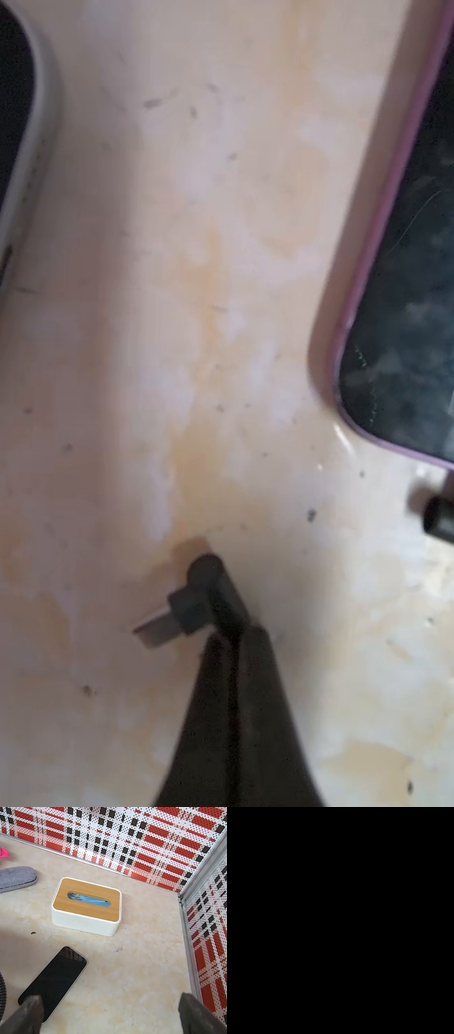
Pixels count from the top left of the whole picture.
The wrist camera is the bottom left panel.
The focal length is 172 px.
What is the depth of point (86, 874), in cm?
61.6
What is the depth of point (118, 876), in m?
0.656
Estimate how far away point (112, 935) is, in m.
0.480
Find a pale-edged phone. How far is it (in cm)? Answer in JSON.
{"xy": [54, 982], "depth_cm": 36.6}
